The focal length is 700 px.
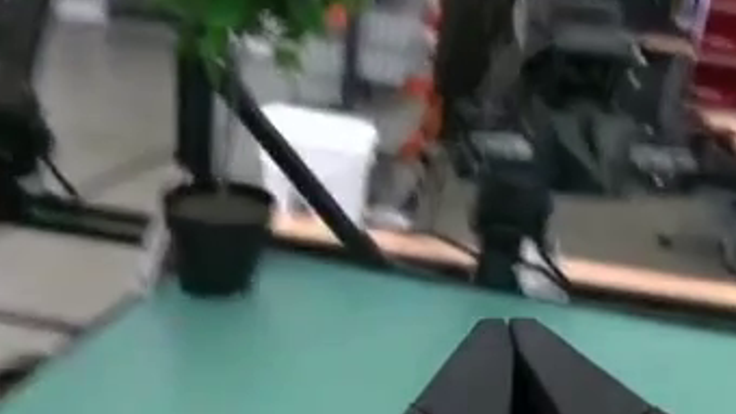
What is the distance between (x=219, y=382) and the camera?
0.606 meters

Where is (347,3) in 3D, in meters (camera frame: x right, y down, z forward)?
(-0.017, -0.182, 0.637)

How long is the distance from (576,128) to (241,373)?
355 mm

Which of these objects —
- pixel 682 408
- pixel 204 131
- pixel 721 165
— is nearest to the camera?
pixel 682 408

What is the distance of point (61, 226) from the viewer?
89.7 centimetres

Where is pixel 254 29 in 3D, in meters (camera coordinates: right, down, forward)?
(-0.094, -0.150, 0.608)

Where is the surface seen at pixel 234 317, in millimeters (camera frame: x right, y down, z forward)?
(-132, 112, 719)

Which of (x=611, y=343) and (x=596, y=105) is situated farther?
(x=611, y=343)

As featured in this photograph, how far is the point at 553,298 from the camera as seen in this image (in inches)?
31.09

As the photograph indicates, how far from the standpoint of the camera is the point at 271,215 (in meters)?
0.748

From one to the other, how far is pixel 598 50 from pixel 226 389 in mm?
403

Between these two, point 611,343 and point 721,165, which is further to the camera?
point 721,165

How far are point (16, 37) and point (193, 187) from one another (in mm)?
274

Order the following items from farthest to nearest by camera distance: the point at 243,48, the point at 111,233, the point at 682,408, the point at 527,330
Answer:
the point at 111,233, the point at 243,48, the point at 682,408, the point at 527,330

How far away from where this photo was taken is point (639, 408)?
71 mm

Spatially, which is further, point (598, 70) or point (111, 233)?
point (111, 233)

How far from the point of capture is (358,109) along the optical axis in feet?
9.761

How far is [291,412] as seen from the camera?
572mm

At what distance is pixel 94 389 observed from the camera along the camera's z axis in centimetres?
58.6

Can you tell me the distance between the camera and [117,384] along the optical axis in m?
0.594

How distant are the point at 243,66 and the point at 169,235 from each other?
0.190 meters

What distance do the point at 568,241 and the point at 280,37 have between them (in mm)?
2842
